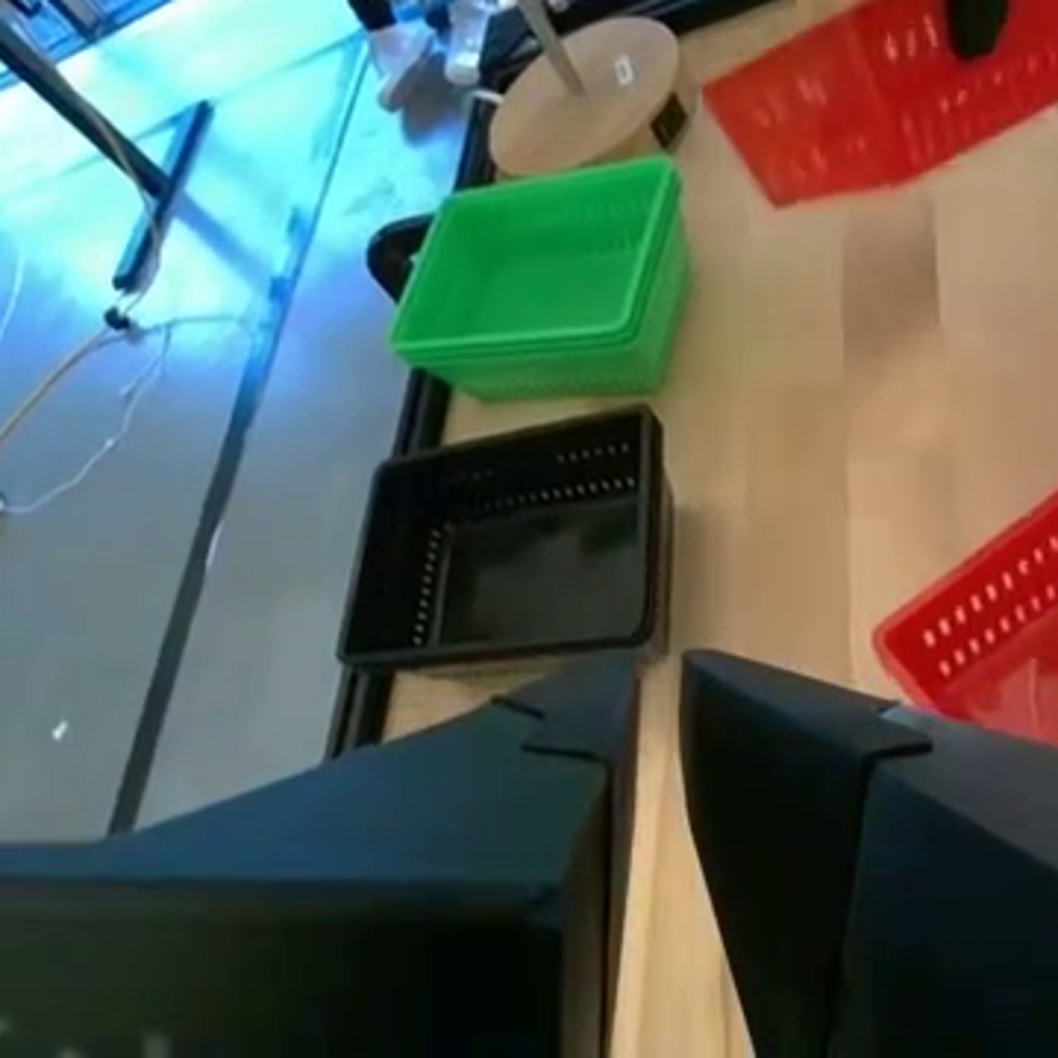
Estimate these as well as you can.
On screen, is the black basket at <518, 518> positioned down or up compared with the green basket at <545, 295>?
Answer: down
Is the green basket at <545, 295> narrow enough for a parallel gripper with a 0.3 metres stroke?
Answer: yep
